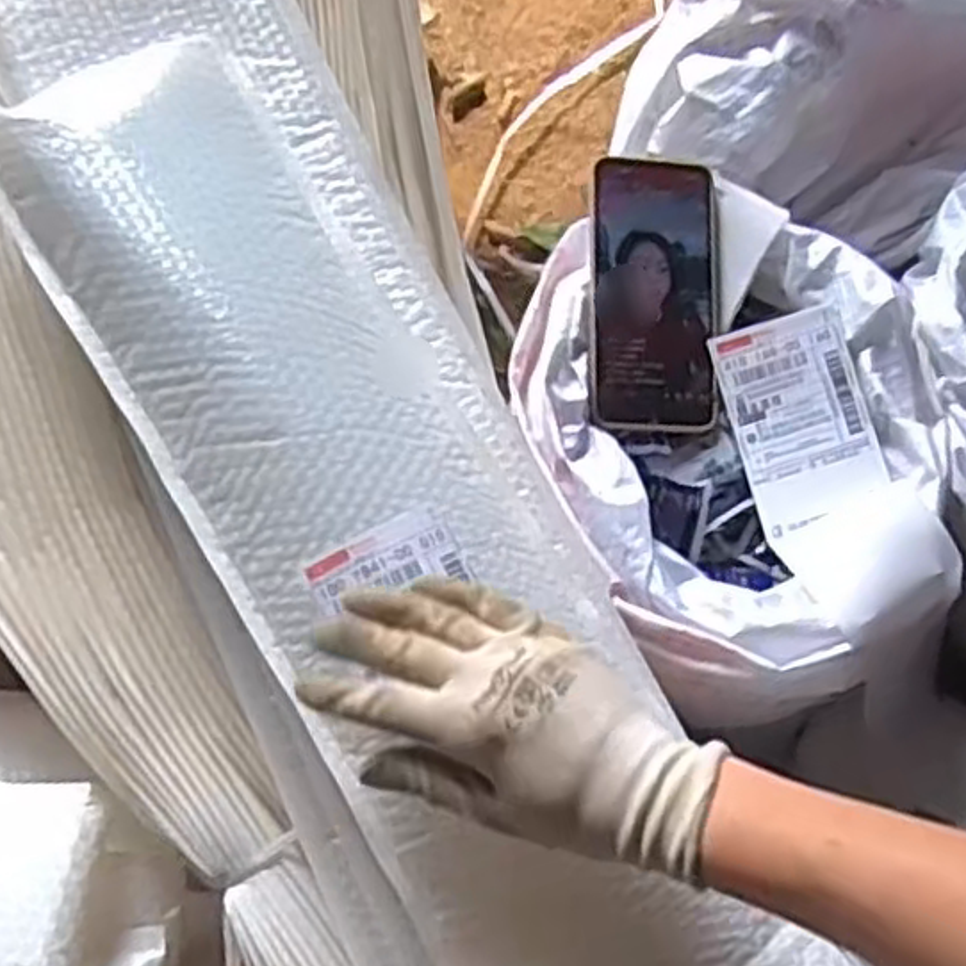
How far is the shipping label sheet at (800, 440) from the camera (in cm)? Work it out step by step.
Edges: (767, 320), (830, 517)
Actual span across the view ≈ 12.0 cm
Span in the image = √((830 − 767)² + (517 − 320)²) = 207 px
Focal length ≈ 1160 px
Distance from the camera = focal length × actual span ÷ span in the image = 1160 × 12.0 ÷ 207 = 67.2 cm
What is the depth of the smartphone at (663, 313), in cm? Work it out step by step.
Edges: (656, 160), (654, 433)
Actual span across the view ≈ 16.1 cm
Span in the image = √((656 − 654)² + (433 − 160)²) = 273 px
Distance from the camera = focal length × actual span ÷ span in the image = 1160 × 16.1 ÷ 273 = 68.4 cm
